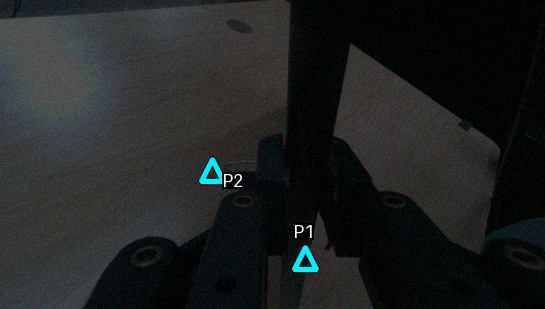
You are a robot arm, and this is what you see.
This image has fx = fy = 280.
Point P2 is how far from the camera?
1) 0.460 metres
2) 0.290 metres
2
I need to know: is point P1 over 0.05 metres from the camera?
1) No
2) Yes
2
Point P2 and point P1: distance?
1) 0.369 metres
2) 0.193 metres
2
